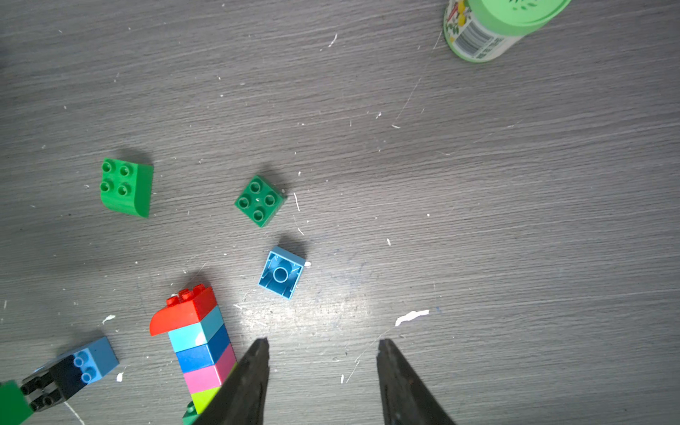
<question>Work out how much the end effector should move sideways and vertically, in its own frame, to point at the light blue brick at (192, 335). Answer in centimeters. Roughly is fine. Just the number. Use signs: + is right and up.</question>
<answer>-12, -9</answer>
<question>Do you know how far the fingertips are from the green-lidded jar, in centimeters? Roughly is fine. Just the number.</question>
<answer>22</answer>
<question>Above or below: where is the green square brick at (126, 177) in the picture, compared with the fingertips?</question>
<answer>above</answer>
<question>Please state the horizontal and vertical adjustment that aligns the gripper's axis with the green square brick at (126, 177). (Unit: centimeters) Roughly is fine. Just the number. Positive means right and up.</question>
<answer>-18, 2</answer>
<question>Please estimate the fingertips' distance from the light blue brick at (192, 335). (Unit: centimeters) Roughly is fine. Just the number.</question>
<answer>17</answer>
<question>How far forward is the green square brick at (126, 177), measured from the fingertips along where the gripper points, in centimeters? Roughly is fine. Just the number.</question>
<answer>14</answer>
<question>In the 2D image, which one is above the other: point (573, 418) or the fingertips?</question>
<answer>the fingertips</answer>
